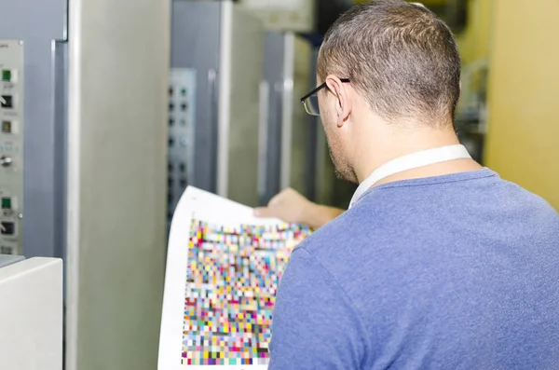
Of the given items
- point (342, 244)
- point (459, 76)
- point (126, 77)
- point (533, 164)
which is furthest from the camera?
point (533, 164)

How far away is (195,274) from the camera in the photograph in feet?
3.74

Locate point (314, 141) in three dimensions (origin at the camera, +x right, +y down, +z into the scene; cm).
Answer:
(18, -22, 318)

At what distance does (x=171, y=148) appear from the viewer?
1.76 meters

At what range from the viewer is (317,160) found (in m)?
3.25

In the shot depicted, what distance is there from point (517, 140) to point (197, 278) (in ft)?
6.22

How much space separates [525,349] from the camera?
0.82m

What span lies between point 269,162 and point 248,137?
470 mm

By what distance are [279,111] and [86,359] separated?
1.58m

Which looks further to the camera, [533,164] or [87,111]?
[533,164]

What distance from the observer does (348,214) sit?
0.81 m

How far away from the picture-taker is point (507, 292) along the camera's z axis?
800mm

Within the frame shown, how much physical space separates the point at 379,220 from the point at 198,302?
1.47 feet

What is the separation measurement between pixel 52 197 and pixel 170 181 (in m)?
0.78

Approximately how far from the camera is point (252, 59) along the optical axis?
2.01 metres

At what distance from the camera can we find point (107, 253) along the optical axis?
3.77 feet

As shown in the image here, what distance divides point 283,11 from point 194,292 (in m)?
3.45

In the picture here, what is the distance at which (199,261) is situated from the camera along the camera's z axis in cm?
116

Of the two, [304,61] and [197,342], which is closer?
[197,342]

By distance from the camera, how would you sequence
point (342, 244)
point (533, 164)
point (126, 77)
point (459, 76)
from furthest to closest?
point (533, 164) > point (126, 77) > point (459, 76) > point (342, 244)

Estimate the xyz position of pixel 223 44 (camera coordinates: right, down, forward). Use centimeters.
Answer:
(-15, -38, 172)

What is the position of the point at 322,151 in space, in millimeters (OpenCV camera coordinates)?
(231, -179, 3371)

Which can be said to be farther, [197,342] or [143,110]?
[143,110]
